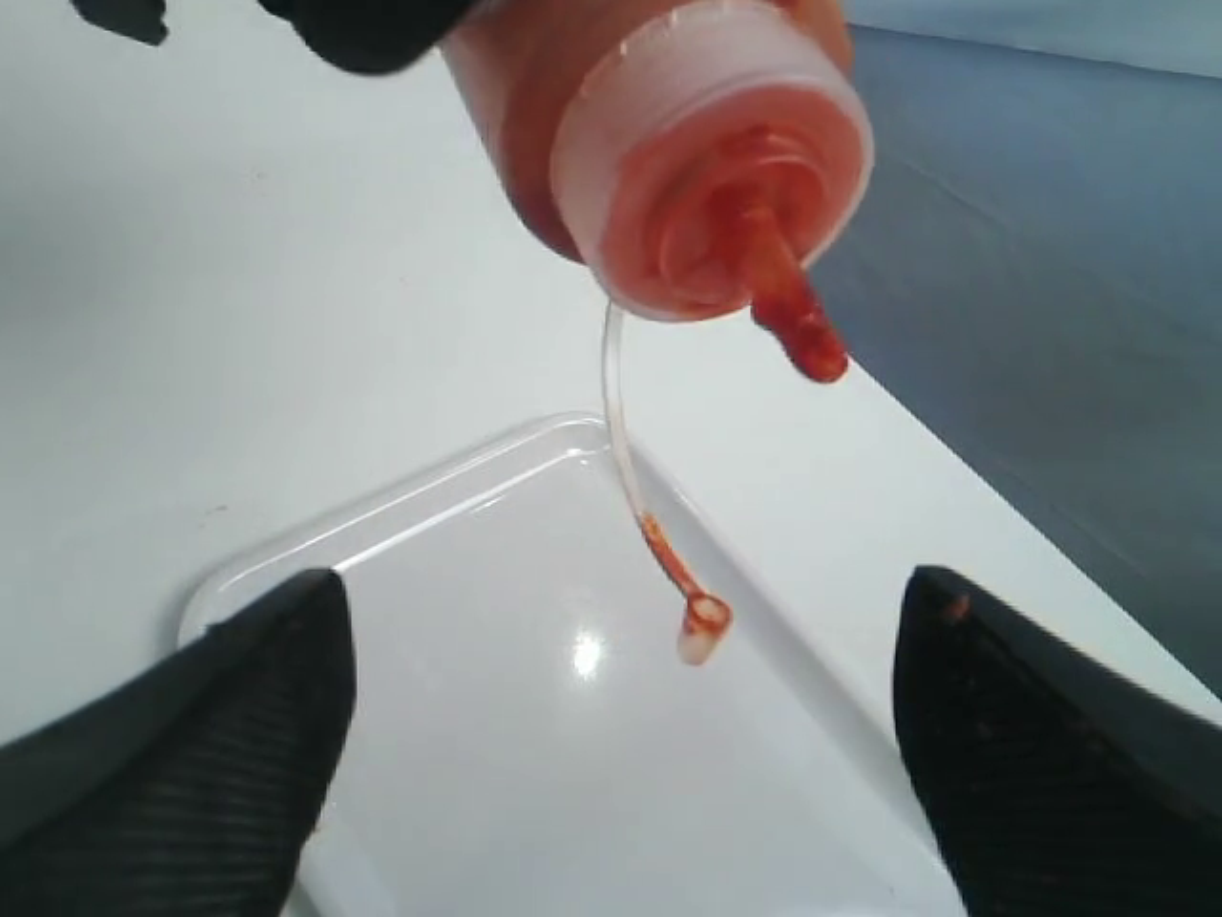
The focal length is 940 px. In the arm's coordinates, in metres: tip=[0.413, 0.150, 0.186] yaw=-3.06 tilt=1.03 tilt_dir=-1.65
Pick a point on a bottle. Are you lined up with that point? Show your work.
Bottle: at (669, 151)
Spot straight below the gripper: below the picture
Error right in the picture ≈ -0.005 m
Error up in the picture ≈ 0.061 m
Picture right, in the arm's axes = (cos(yaw), sin(yaw)) = (cos(-3.06), sin(-3.06)) = (-0.997, -0.082)
Picture up, in the arm's axes = (-sin(yaw), cos(yaw)) = (0.082, -0.997)
Move = error right × picture right + error up × picture up = -0.005 × (-0.997, -0.082) + 0.061 × (0.082, -0.997) = (0.010, -0.060) m
Goal = tip + move = (0.413, 0.150) + (0.010, -0.060) = (0.423, 0.090) m
Length of the move = √(0.010² + (-0.060)²) = 0.061 m
Lined up (within 0.02 m)? 0.061 ≥ 0.02, so no
